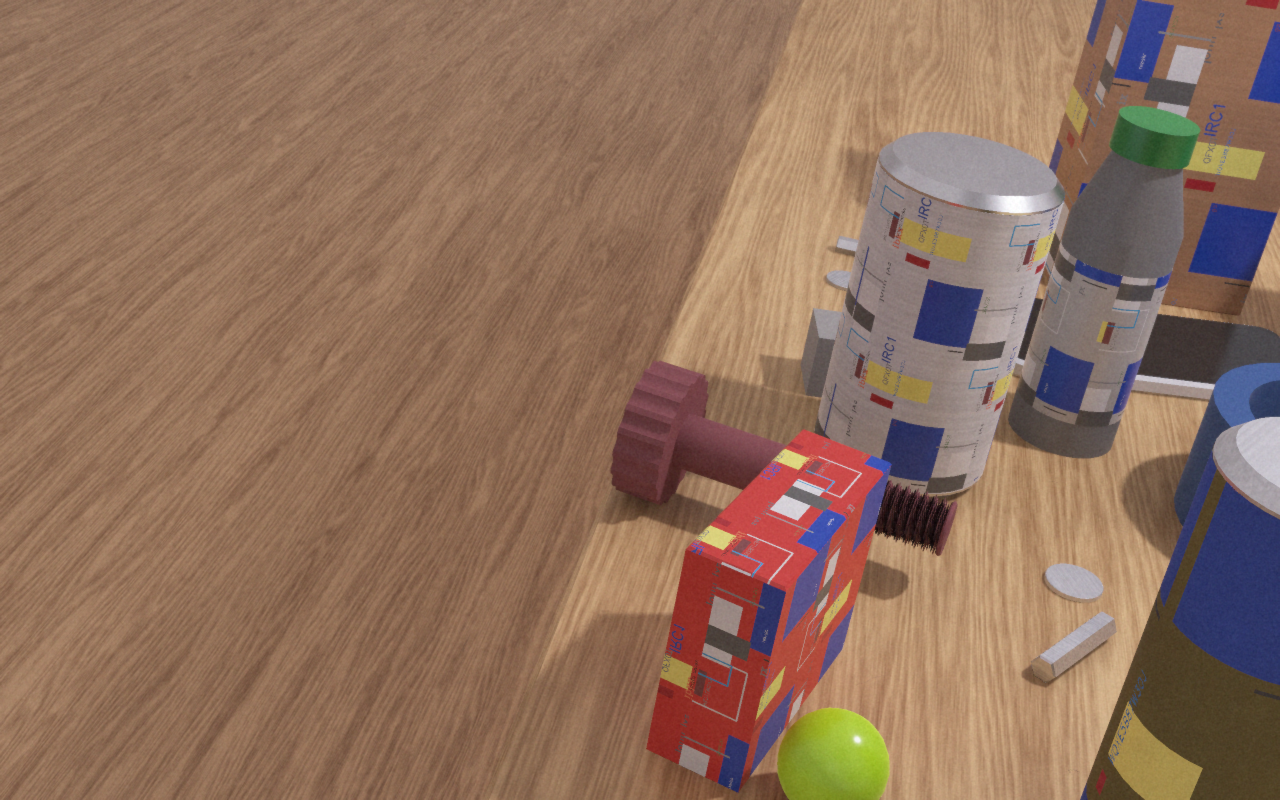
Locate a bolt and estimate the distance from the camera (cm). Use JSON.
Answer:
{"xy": [730, 455], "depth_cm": 55.4}

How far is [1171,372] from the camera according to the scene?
713mm

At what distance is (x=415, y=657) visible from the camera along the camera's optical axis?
1.48 m

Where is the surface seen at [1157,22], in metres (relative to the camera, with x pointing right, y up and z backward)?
(0.232, 0.169, -0.730)

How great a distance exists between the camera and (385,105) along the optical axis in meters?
2.68

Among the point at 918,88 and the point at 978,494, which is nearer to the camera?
the point at 978,494

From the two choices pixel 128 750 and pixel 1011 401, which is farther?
pixel 128 750

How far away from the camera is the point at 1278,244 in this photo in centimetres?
89.6

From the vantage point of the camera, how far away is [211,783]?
1303 mm

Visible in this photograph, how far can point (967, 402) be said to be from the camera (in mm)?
581

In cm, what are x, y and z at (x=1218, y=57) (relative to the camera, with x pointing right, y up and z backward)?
(26.2, 15.5, -73.7)

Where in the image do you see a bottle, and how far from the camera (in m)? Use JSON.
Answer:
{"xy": [1106, 288], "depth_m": 0.614}

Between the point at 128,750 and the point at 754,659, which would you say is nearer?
the point at 754,659

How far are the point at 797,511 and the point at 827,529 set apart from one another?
0.035ft

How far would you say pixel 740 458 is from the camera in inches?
21.77

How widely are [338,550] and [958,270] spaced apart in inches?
44.77

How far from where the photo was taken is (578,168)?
8.419ft

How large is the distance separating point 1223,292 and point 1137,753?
0.43 meters
